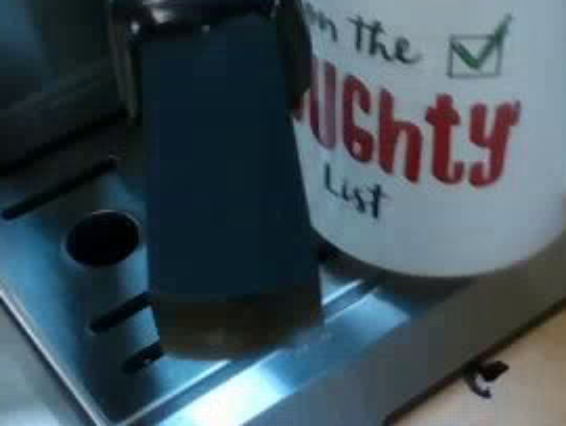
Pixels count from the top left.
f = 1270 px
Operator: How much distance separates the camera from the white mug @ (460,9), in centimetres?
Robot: About 25.0 cm.
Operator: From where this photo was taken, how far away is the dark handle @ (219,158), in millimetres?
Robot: It's 160 mm away.
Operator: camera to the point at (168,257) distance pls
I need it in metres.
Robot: The point at (168,257) sits about 0.151 m away.
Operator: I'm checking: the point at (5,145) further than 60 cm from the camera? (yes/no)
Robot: no
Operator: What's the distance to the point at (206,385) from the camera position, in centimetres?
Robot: I'd say 30.8 cm.
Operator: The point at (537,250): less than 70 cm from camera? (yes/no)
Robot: yes
